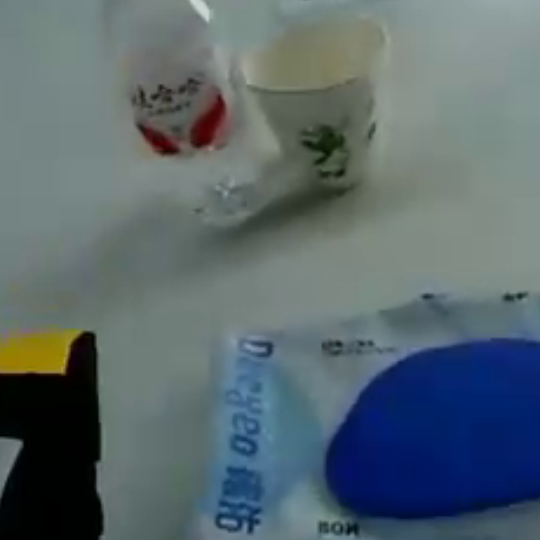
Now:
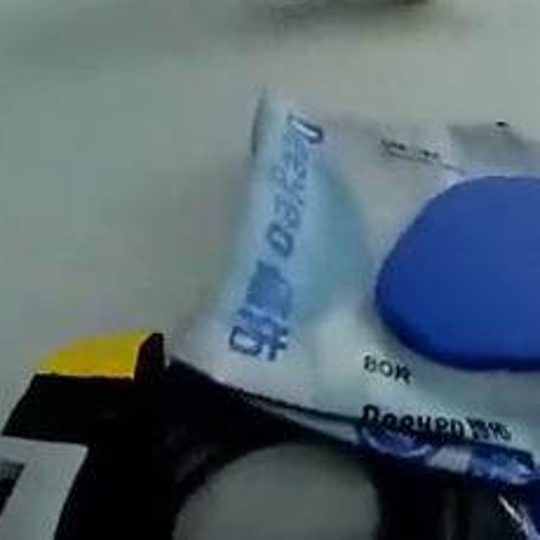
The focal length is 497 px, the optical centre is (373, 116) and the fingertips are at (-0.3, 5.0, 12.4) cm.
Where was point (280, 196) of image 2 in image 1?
[238, 413]
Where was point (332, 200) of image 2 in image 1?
[284, 403]
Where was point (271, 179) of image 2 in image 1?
[227, 403]
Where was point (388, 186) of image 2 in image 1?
[329, 383]
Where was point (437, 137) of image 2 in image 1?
[371, 325]
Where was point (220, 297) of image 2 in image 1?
[203, 497]
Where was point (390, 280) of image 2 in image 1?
[335, 462]
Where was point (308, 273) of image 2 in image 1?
[272, 464]
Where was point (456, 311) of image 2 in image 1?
[397, 475]
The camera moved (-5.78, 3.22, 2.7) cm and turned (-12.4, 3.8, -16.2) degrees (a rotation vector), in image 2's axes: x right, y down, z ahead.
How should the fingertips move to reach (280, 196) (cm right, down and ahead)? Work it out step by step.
Match in image 1: (238, 413)
Lens distortion: too large to triangulate
Depth by eye: about 14.3 cm
Right of the camera = (x - centre x) * depth / focal length = (280 - 373) * 14.3 / 497 = -2.7 cm
Down from the camera = (y - centre y) * depth / focal length = (196 - 116) * 14.3 / 497 = 2.3 cm
Offset = (right, down, depth) - fingertips = (-2.7, 2.3, 14.3) - (-0.3, 5.0, 12.4) = (-2.4, -2.7, 1.9) cm
Between the fingers? no
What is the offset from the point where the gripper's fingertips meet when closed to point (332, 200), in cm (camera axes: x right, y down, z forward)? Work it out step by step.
Match in image 1: (284, 403)
Lens distortion: too large to triangulate
Depth by eye: about 16.0 cm
Right of the camera = (x - centre x) * depth / focal length = (332 - 373) * 16.0 / 497 = -1.3 cm
Down from the camera = (y - centre y) * depth / focal length = (200 - 116) * 16.0 / 497 = 2.7 cm
Offset = (right, down, depth) - fingertips = (-1.3, 2.7, 16.0) - (-0.3, 5.0, 12.4) = (-1.0, -2.3, 3.6) cm
Between the fingers? no
